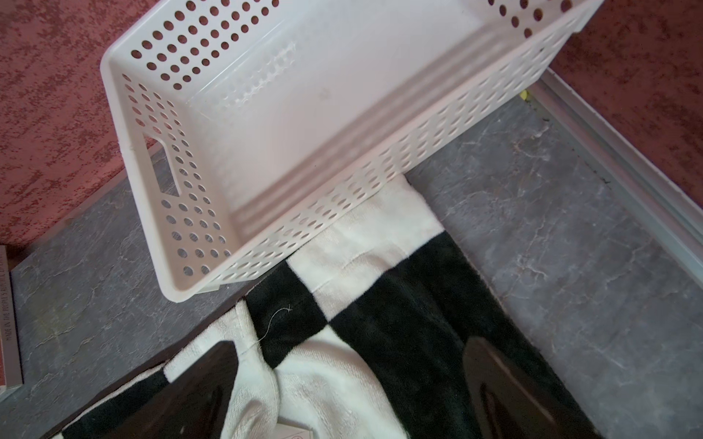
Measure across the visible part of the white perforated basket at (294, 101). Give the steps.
Actual size: about 33.2 cm
Edges: (125, 163), (568, 35)
Size in the image = sqrt((568 - 125)^2 + (163 - 35)^2) = 461 px
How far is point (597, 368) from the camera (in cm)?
16.7
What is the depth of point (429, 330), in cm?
19.6
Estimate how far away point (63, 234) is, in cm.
34.1
